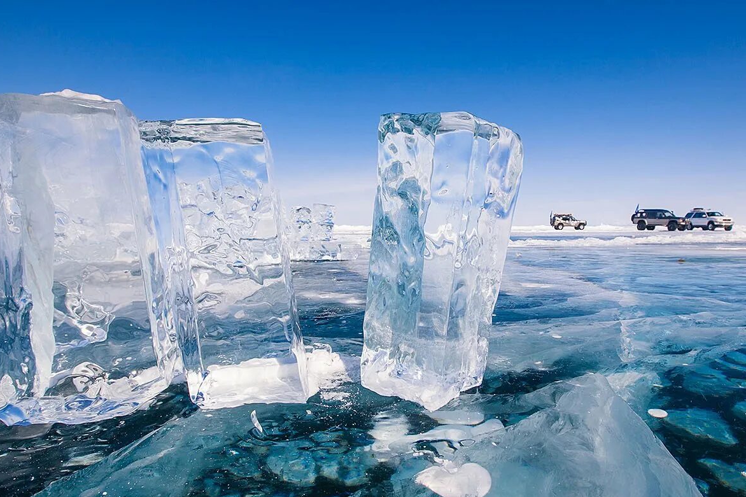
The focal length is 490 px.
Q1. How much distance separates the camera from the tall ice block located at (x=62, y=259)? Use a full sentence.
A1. From the lens, the tall ice block located at (x=62, y=259) is about 118.6 centimetres away.

